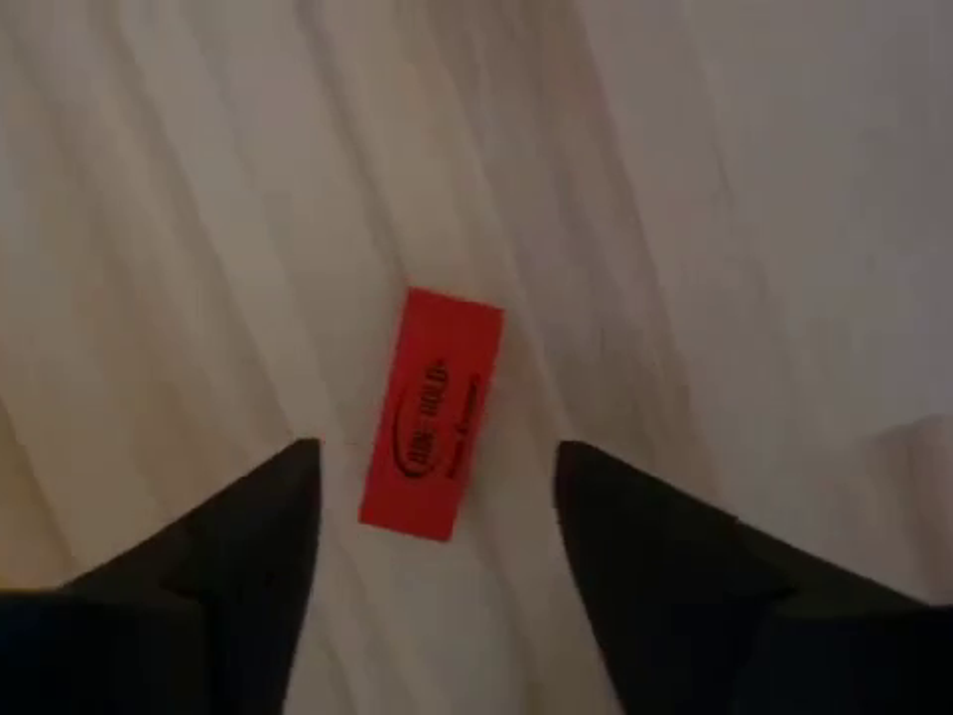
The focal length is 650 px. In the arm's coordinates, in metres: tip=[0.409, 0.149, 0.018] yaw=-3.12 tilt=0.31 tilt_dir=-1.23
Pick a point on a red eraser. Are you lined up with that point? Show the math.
Red eraser: pixel (431, 414)
Going straight down, the gripper lands at: (454, 452)
Offset right in the picture: about -0.005 m
Offset up in the picture: about 0.008 m
Picture right, in the arm's axes = (cos(yaw), sin(yaw)) = (cos(-3.12), sin(-3.12)) = (-1.000, -0.022)
Picture up, in the arm's axes = (-sin(yaw), cos(yaw)) = (0.022, -1.000)
Move = offset right * picture right + offset up * picture up = -0.005 * (-1.000, -0.022) + 0.008 * (0.022, -1.000) = (0.005, -0.008) m
New position = tip + move = (0.409, 0.149) + (0.005, -0.008) = (0.414, 0.141) m
Length of the move = sqrt(0.005^2 + (-0.008)^2) = 0.009 m
Lined up (within 0.02 m)? 0.009 < 0.02, so yes
